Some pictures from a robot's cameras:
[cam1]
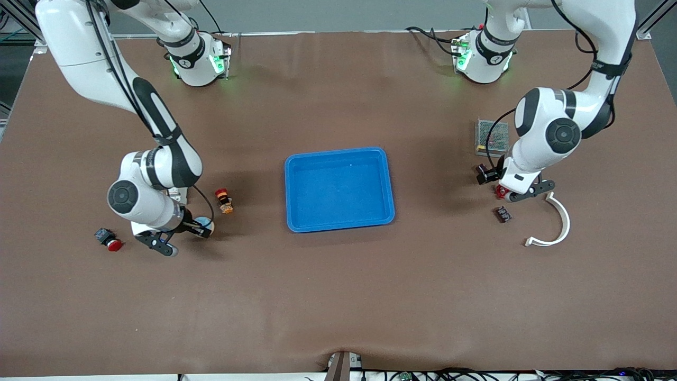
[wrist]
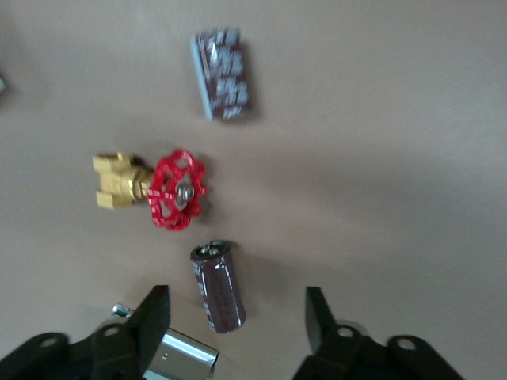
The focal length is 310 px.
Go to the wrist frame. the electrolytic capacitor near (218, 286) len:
67 millimetres
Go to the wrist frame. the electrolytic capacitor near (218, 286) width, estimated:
27 millimetres
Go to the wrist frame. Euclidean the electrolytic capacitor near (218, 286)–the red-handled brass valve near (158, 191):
83 millimetres
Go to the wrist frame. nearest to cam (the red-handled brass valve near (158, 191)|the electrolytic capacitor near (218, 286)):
the red-handled brass valve
